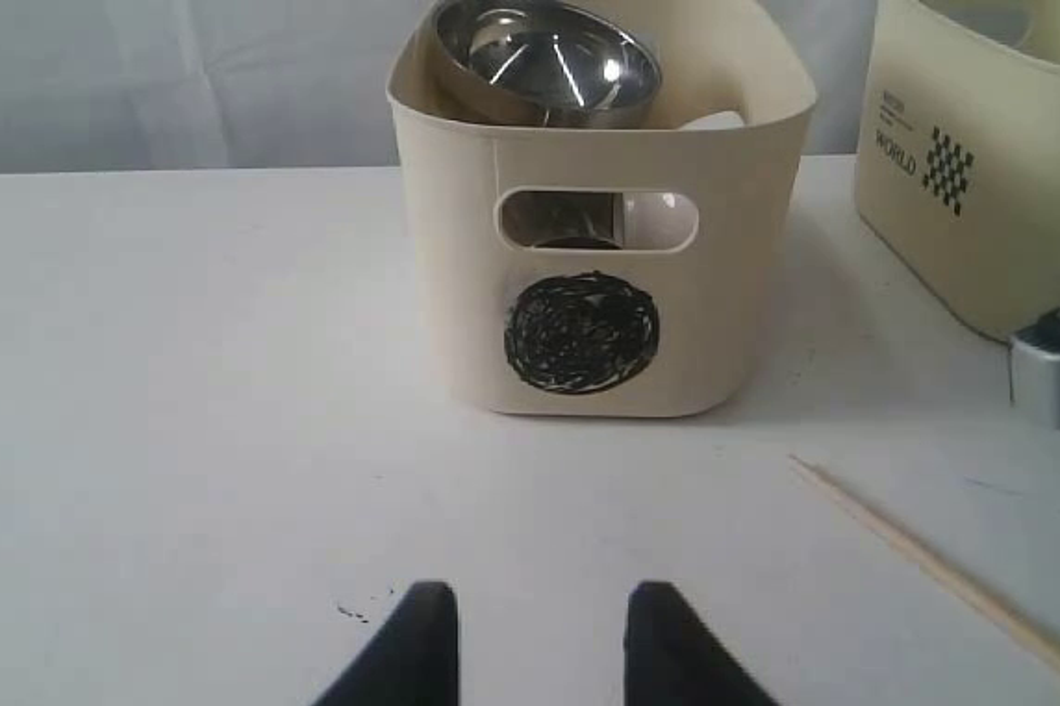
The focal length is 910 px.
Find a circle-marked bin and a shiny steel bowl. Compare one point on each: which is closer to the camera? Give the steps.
Circle-marked bin: pixel (634, 332), depth ~ 39.0 cm
Shiny steel bowl: pixel (523, 63), depth ~ 48.3 cm
Depths: 39.0 < 48.3
Closer to the camera: circle-marked bin
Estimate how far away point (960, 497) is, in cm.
38.9
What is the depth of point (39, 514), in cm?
37.6
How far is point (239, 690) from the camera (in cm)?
30.5
